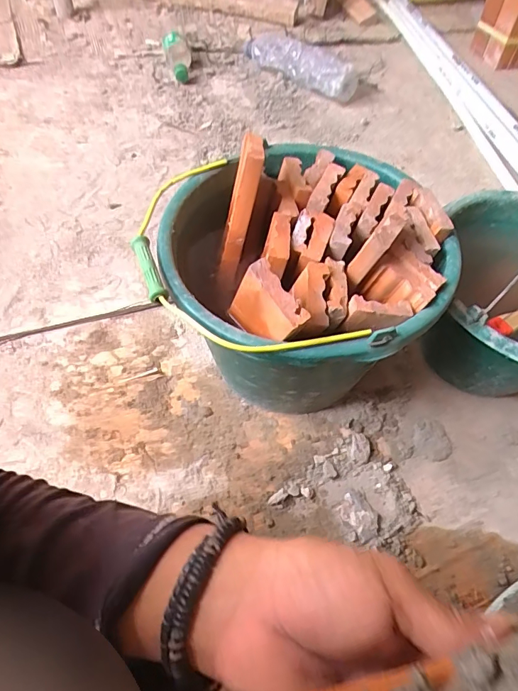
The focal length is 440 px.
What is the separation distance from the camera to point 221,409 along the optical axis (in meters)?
0.58

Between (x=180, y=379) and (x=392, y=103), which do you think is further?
(x=392, y=103)

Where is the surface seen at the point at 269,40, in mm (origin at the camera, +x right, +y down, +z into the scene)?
(25, -735, 1069)

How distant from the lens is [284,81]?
104.6cm

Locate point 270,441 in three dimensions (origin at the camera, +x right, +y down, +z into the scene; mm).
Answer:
(15, 122, 561)

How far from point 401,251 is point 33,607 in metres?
0.40

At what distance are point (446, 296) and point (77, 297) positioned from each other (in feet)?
1.62

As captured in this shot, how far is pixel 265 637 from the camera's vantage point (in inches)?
7.11

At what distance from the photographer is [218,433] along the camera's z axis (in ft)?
1.83

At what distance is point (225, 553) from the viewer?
206 millimetres

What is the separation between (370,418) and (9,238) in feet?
1.98

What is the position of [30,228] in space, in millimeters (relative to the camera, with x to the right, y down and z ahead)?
(-362, -185, 701)

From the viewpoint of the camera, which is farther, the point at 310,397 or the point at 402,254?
the point at 310,397

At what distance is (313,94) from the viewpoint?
3.364ft

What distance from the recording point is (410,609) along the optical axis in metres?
0.18

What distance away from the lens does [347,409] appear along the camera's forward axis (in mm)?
588

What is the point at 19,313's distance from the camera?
0.62m

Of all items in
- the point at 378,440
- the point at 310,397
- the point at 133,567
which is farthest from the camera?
the point at 378,440

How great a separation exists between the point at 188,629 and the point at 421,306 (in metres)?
0.32

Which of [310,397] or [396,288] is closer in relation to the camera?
[396,288]

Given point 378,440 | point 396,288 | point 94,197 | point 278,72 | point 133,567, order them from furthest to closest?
point 278,72 > point 94,197 > point 378,440 > point 396,288 > point 133,567

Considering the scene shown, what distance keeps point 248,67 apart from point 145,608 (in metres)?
1.20

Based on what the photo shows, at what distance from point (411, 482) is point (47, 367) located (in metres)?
0.49
